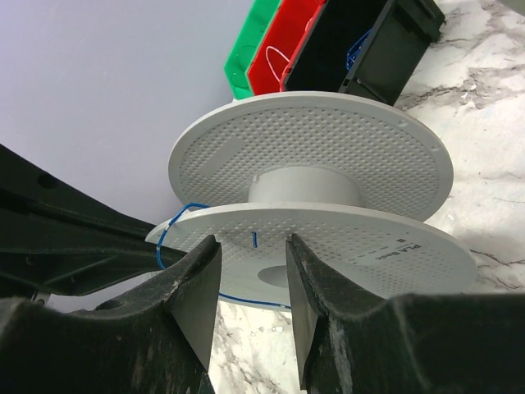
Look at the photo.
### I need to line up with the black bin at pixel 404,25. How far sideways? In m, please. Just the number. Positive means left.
-0.142

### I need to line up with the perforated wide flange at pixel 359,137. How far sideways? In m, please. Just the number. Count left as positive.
-0.056

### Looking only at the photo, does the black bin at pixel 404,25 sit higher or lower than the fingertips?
higher

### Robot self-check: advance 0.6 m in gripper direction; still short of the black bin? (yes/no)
no

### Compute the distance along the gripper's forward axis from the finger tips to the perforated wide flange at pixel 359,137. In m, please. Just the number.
0.054

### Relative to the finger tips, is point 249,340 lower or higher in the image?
lower

